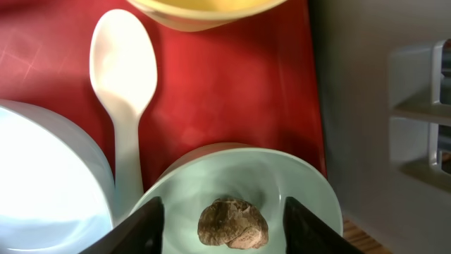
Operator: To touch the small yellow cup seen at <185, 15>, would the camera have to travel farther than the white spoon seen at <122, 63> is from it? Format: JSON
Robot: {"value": "no"}
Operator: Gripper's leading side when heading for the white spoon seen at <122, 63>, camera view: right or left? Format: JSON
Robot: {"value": "left"}
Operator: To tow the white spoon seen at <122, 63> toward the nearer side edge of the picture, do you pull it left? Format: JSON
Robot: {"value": "yes"}
